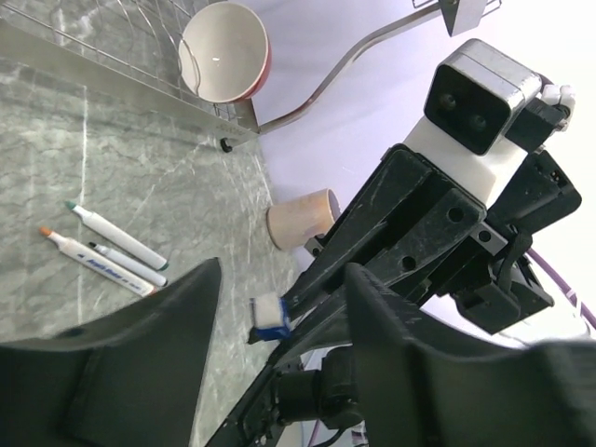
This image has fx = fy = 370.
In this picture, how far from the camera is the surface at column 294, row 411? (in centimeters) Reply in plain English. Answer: Along the camera's viewing axis, the surface at column 294, row 411 is 46.5 cm out.
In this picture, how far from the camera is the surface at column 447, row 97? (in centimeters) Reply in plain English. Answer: Along the camera's viewing axis, the surface at column 447, row 97 is 17.7 cm out.
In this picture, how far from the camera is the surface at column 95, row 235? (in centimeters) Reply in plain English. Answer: Along the camera's viewing axis, the surface at column 95, row 235 is 30.2 cm out.
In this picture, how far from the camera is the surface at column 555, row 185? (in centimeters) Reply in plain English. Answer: Along the camera's viewing axis, the surface at column 555, row 185 is 23.1 cm out.
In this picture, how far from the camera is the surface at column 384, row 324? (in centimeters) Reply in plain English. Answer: Along the camera's viewing axis, the surface at column 384, row 324 is 8.4 cm out.
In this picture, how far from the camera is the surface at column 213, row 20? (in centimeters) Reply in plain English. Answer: Along the camera's viewing axis, the surface at column 213, row 20 is 43.7 cm out.
